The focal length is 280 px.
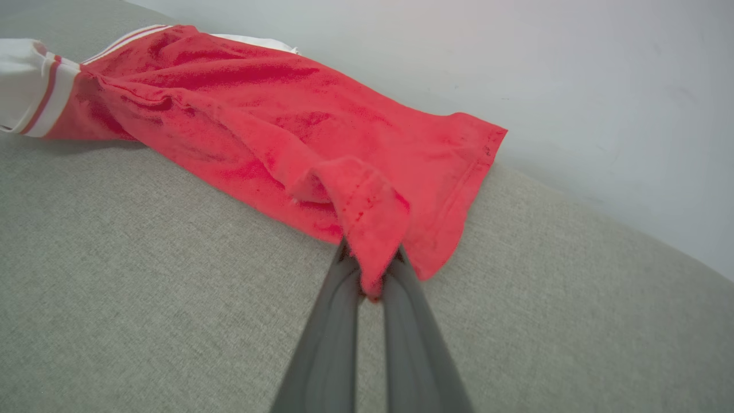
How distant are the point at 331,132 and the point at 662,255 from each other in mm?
331

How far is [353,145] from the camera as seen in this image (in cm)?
26.5

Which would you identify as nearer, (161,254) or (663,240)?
(161,254)

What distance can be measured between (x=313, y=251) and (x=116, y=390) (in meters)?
0.133

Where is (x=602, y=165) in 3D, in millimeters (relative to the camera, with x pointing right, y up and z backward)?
(328, 52, -375)

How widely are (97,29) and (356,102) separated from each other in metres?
0.400

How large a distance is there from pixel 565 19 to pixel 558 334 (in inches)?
12.69

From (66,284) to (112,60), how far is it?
24.4 centimetres

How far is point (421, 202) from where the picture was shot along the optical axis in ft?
0.728

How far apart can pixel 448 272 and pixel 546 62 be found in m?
0.302

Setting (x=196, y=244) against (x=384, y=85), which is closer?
(x=196, y=244)

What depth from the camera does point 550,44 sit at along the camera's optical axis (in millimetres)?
317

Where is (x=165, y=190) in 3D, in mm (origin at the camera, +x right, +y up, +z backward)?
(-158, 10, -219)

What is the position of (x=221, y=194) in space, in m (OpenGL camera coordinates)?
(-0.114, 0.007, -0.222)

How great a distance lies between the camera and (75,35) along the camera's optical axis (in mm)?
357

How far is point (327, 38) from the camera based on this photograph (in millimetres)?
467

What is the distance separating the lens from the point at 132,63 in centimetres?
29.3

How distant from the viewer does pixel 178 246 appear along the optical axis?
19.4 cm

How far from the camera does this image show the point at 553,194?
27.4cm

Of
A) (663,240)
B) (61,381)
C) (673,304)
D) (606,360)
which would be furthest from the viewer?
(663,240)

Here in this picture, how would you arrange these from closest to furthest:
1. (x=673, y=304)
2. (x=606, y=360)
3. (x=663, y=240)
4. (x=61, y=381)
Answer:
(x=61, y=381) → (x=606, y=360) → (x=673, y=304) → (x=663, y=240)

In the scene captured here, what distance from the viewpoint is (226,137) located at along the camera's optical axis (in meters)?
0.229

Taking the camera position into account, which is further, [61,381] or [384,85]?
[384,85]
